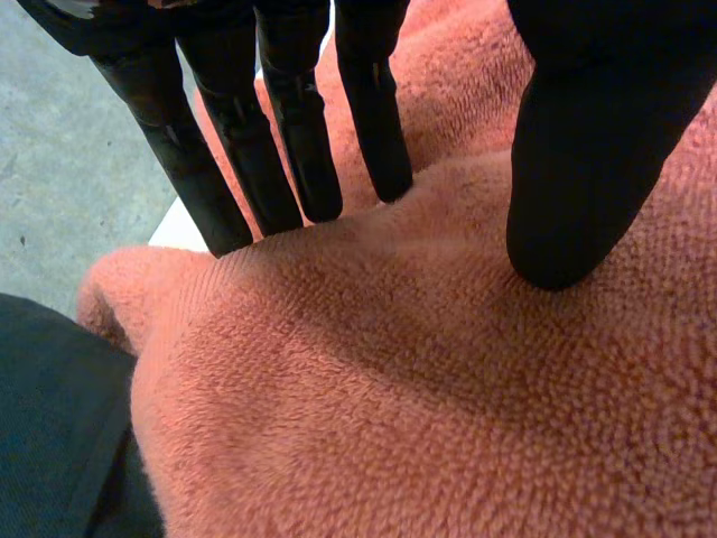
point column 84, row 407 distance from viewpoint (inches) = 5.5
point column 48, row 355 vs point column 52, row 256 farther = point column 52, row 256
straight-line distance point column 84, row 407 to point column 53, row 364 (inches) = 1.2
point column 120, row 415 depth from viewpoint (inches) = 5.5
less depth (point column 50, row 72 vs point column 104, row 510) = point column 104, row 510
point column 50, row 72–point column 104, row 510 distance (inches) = 18.9
